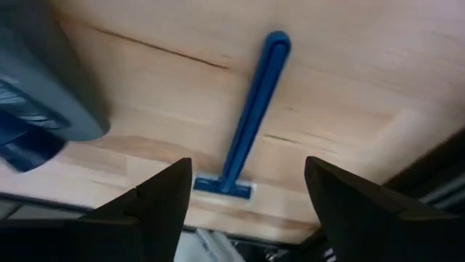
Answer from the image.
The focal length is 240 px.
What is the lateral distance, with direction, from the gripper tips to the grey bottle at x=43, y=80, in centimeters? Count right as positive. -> -7.5
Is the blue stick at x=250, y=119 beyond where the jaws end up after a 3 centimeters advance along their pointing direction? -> nope
